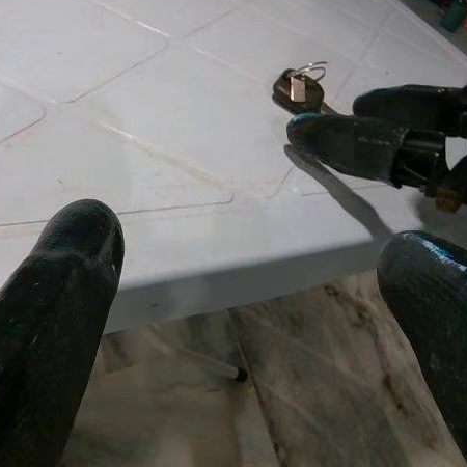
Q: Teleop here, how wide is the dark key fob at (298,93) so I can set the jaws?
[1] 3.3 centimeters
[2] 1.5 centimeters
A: [1]
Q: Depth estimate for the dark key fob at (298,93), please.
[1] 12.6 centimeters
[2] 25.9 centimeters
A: [2]
